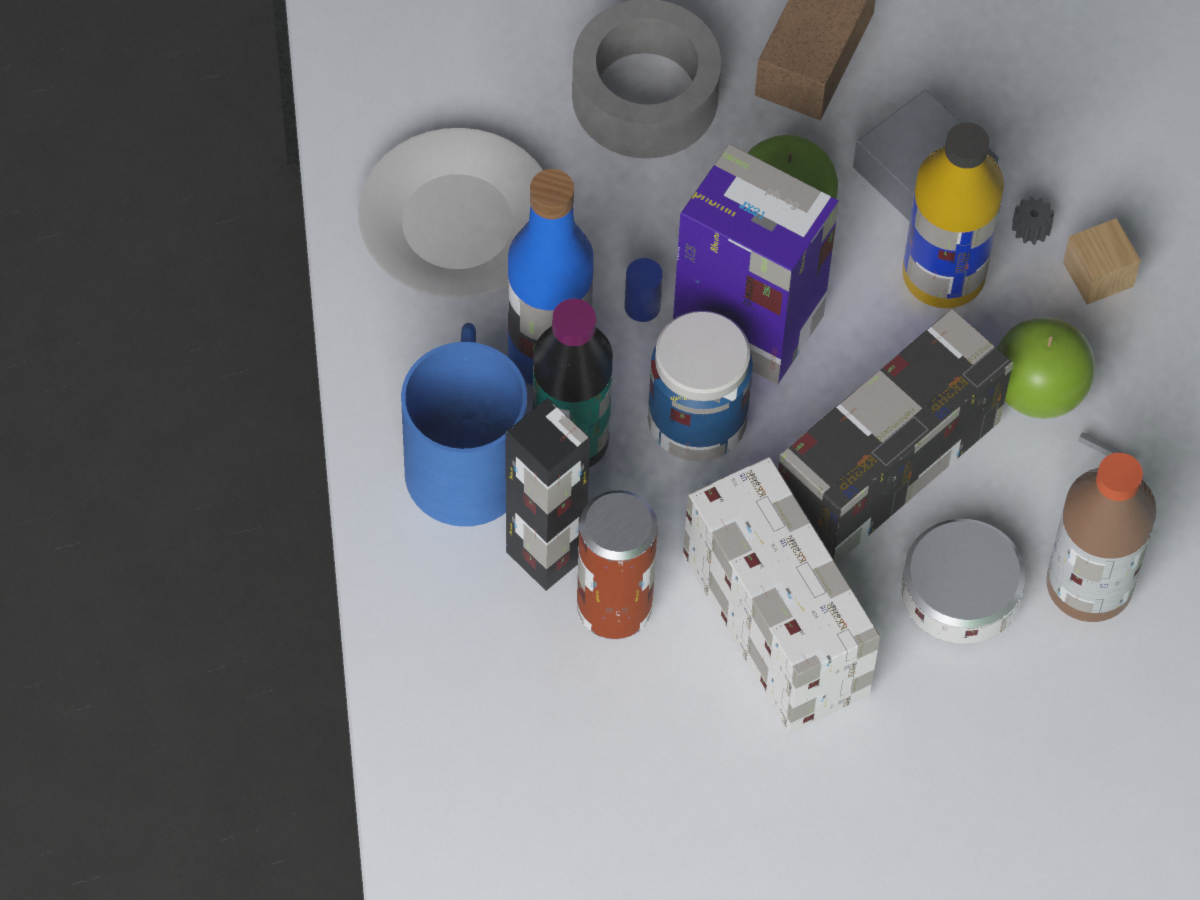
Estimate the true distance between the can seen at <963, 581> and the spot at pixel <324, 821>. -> 0.97 m
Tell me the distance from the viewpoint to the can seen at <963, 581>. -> 2.99 m
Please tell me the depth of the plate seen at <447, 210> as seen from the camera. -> 3.15 m
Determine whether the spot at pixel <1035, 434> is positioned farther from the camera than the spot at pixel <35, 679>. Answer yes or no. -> no
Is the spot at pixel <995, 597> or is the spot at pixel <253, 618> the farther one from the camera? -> the spot at pixel <253, 618>
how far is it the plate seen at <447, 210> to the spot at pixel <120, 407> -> 0.90 m
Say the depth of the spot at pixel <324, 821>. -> 3.79 m
